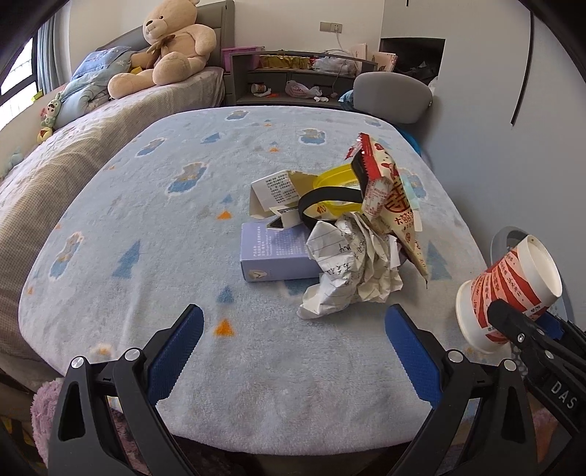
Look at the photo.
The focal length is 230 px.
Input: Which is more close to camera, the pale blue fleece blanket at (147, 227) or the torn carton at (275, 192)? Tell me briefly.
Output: The torn carton sits closer.
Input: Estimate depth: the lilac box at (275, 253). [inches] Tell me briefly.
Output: Maybe 6.9 inches.
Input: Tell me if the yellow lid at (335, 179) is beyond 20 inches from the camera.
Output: nope
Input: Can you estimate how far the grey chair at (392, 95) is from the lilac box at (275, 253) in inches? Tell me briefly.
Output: It's about 35.5 inches.
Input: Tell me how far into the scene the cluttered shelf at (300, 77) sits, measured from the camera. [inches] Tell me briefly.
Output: Roughly 46.3 inches from the viewpoint.
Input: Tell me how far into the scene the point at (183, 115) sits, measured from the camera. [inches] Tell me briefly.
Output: Around 20.1 inches.
